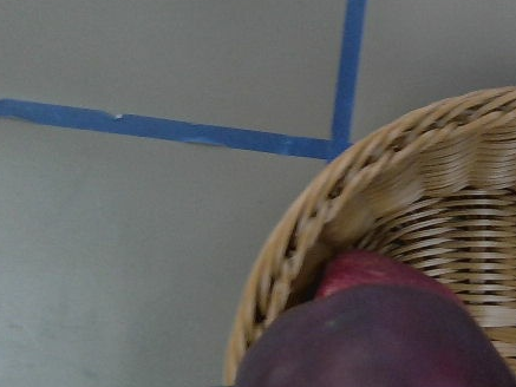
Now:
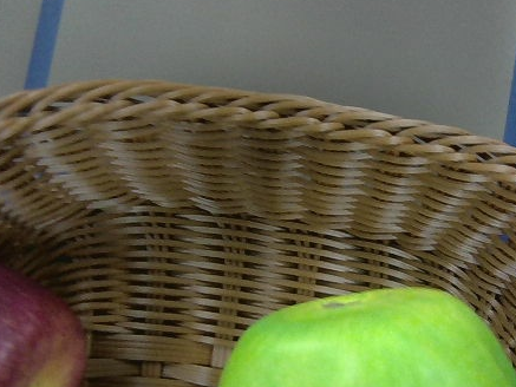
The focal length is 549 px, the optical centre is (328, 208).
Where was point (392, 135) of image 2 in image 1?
out of view
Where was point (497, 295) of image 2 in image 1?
out of view
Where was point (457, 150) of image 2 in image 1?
out of view
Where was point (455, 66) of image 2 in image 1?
out of view
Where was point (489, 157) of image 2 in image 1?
out of view
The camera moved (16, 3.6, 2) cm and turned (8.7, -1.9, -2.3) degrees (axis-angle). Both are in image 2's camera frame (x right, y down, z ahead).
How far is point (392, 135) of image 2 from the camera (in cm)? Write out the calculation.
Same point in image 1: out of view, so can't triangulate
Depth: about 21.3 cm
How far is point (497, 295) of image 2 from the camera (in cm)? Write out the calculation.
Same point in image 1: out of view, so can't triangulate
Depth: about 26.6 cm
